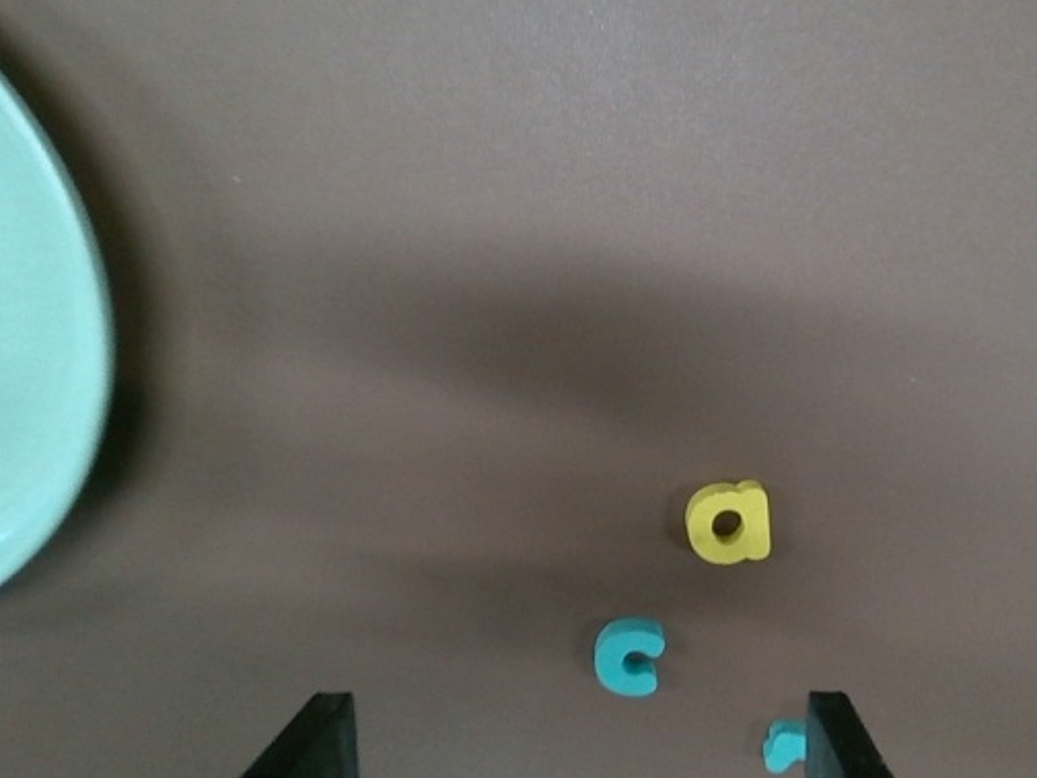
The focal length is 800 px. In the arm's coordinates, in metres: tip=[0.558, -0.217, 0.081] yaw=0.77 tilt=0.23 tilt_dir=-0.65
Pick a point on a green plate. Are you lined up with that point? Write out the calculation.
Green plate: at (38, 293)
Where the gripper would land: (588, 519)
Offset right in the image: about -0.149 m
Offset up in the image: about 0.076 m
Image right, in the arm's axes = (cos(yaw), sin(yaw)) = (cos(0.77), sin(0.77)) = (0.718, 0.696)
Image up, in the arm's axes = (-sin(yaw), cos(yaw)) = (-0.696, 0.718)
Move = offset right * image right + offset up * image up = -0.149 * (0.718, 0.696) + 0.076 * (-0.696, 0.718) = (-0.160, -0.049) m
Target = tip + move = (0.558, -0.217) + (-0.160, -0.049) = (0.398, -0.266) m
Length of the move = sqrt((-0.160)^2 + (-0.049)^2) = 0.167 m
Lined up (within 0.02 m)? 0.167 >= 0.02, so no
